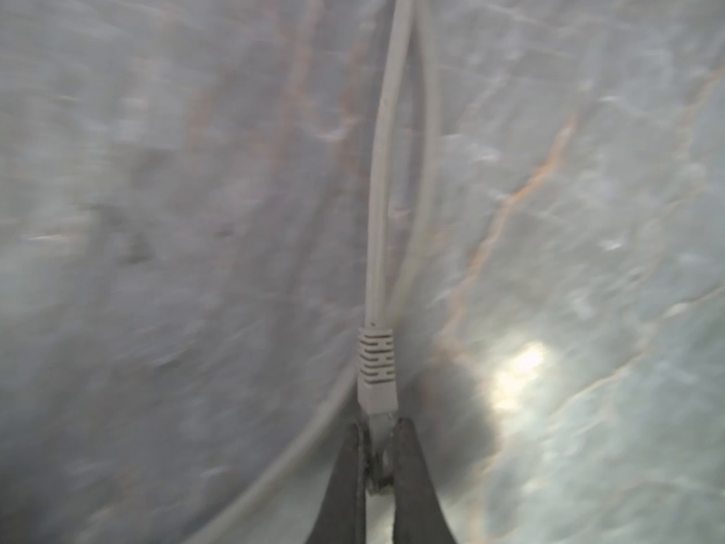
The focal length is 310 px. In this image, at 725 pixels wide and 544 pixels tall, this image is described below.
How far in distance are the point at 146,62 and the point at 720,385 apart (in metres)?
0.218

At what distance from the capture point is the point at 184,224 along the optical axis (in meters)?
0.116

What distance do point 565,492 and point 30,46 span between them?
24.9 cm

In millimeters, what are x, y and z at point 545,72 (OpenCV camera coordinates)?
(59, -60, 96)

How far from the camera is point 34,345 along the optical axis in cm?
12.7

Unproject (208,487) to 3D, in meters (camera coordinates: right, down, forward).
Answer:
(-0.056, 0.073, 0.116)

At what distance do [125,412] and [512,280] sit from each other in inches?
5.82

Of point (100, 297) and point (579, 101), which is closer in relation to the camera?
point (579, 101)

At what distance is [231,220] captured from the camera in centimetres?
11.3

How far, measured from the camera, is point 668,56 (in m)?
0.091

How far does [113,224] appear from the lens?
121 mm

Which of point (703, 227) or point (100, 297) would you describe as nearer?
point (703, 227)

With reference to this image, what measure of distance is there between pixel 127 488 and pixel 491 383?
13.9 centimetres

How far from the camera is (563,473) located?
0.316 ft

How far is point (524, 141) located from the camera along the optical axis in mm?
97

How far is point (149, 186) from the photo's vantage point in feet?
0.389

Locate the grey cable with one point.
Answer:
[377,211]

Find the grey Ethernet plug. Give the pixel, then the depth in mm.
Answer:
[377, 391], 92 mm
